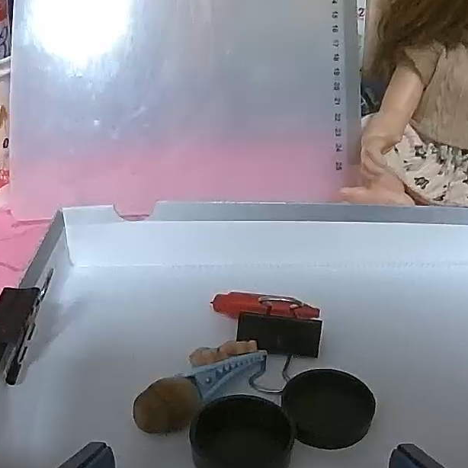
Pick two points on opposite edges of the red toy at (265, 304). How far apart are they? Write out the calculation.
Real size ≈ 4.2 cm
Edges: (210, 304), (311, 305)
Size in the image = √((311 - 210)² + (305 - 304)²) = 101 px
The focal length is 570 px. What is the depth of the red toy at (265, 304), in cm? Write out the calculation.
Distance from the camera = focal length · real size / size in the image = 570 · 4.2 / 101 = 23.7 cm
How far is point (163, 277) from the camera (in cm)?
26.5
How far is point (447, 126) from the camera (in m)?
0.352
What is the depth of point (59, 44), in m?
0.301
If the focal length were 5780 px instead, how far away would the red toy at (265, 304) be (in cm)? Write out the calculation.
Distance from the camera = focal length · real size / size in the image = 5780 · 4.2 / 101 = 240.4 cm
